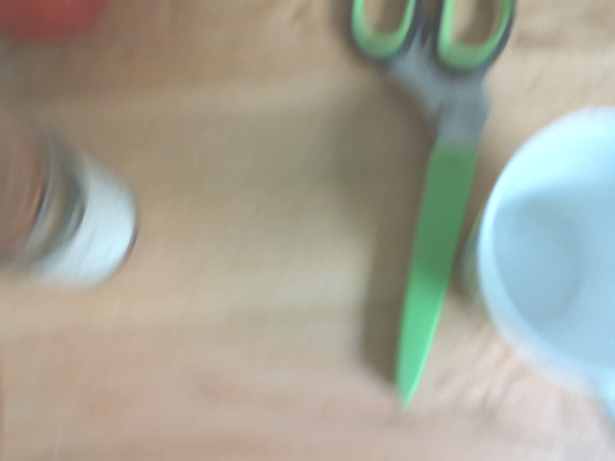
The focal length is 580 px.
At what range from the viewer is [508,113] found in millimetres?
279

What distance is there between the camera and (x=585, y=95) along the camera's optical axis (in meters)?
0.281

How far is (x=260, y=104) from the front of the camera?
0.910 feet

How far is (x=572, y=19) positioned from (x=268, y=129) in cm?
15.7

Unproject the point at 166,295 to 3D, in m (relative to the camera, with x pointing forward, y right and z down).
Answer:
(0.269, -0.065, 0.032)

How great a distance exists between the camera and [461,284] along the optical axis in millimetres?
272

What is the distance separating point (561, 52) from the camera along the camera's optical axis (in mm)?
283

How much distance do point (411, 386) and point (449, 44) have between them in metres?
0.159

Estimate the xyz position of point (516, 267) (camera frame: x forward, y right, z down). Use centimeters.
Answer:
(26.7, 9.5, 1.9)

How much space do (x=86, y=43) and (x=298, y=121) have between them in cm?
10.8

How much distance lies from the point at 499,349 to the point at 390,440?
0.064m

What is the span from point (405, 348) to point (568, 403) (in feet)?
0.265

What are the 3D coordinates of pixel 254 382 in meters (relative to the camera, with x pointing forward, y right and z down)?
(0.266, -0.025, 0.072)

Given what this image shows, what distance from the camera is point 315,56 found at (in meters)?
0.280

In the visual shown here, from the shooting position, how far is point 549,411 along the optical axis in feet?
0.872

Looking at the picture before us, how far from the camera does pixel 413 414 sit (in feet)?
0.870

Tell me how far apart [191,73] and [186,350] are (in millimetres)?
130

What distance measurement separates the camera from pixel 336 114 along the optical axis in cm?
27.7
